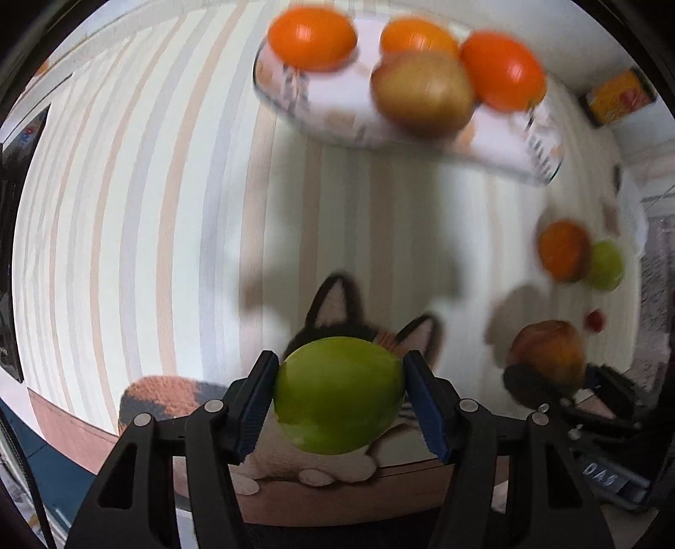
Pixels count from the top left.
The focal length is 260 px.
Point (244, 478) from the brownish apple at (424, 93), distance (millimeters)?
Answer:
That's roughly 287mm.
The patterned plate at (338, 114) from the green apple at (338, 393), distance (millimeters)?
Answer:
That's roughly 165mm.
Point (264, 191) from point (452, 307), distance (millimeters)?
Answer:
That's roughly 148mm.
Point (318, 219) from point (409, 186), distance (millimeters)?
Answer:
That's roughly 66mm.
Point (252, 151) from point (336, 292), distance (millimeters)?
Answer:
That's roughly 110mm.
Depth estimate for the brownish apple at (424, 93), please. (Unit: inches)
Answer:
About 4.1in from the camera.
